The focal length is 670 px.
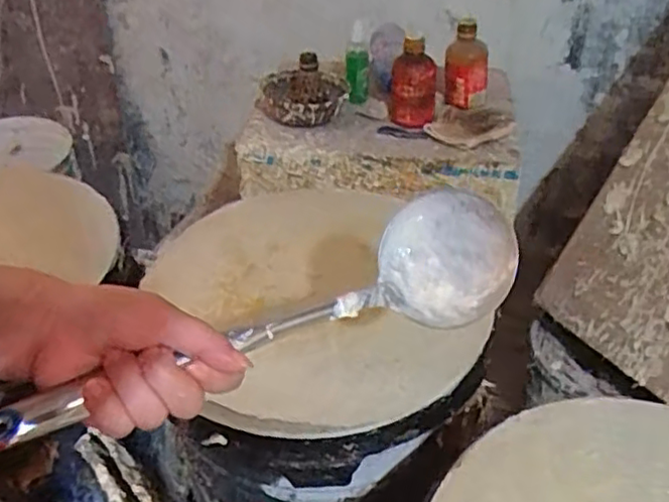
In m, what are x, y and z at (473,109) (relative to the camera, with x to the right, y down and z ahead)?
(0.225, -0.230, 1.083)

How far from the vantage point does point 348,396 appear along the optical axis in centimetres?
61.9

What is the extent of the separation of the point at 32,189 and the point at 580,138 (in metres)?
1.379

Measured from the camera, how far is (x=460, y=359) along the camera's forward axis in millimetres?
626

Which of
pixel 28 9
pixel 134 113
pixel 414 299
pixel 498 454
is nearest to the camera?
pixel 414 299

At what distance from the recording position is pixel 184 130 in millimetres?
1843

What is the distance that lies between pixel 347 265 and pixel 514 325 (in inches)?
47.57

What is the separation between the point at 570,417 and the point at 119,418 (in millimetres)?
407

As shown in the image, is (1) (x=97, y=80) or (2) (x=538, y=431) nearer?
(2) (x=538, y=431)

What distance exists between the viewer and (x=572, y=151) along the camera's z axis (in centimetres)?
164.6

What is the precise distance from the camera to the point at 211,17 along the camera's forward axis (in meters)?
1.604

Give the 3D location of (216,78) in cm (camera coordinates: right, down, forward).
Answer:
(-30.3, -44.3, 171.8)

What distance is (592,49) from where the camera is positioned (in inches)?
61.00

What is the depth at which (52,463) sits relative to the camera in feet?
2.653

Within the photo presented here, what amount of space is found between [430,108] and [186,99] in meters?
0.922

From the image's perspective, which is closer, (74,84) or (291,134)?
(291,134)

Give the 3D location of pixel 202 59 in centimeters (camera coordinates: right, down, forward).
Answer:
(-33.4, -48.2, 169.4)

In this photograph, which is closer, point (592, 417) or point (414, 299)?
point (414, 299)

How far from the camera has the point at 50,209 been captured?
1.735 m

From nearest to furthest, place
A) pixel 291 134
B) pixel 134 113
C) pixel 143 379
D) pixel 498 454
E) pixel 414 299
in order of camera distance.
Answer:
pixel 143 379
pixel 414 299
pixel 498 454
pixel 291 134
pixel 134 113

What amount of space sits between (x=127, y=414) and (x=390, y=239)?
0.715ft

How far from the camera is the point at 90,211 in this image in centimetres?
171.7

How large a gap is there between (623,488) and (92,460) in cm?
50.4
